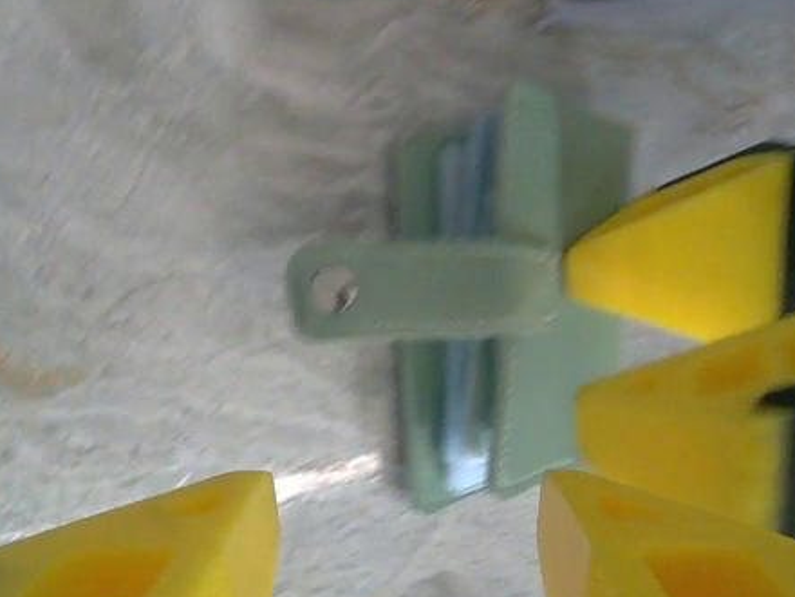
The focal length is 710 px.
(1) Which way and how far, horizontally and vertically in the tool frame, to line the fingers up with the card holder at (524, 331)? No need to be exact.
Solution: Go 1in to the right and 1in down.
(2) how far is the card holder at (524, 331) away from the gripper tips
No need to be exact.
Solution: About 4in from the card holder at (524, 331).
